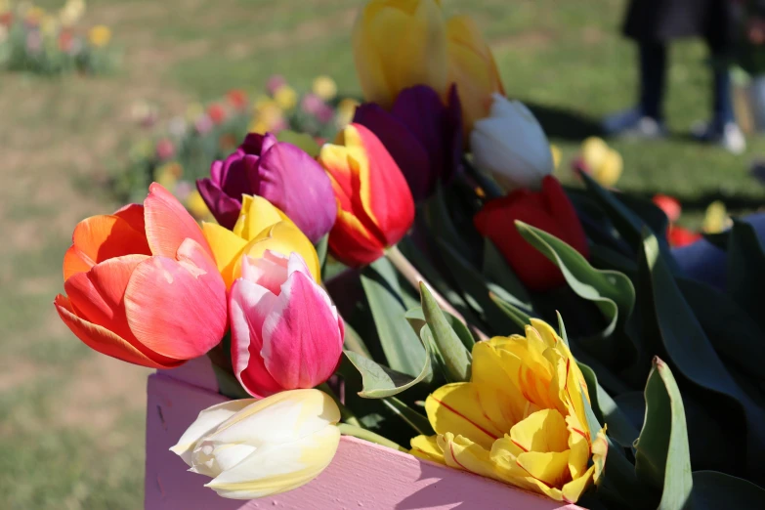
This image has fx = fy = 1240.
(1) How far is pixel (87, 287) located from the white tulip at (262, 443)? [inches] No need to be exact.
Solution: 4 in.
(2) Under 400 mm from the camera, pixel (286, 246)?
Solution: No.
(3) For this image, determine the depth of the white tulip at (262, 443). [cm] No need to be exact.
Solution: 52 cm.
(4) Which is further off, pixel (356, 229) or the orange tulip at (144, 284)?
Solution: Pixel (356, 229).
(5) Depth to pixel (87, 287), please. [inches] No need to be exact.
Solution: 21 in.
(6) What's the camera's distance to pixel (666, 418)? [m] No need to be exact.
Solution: 0.52 m.
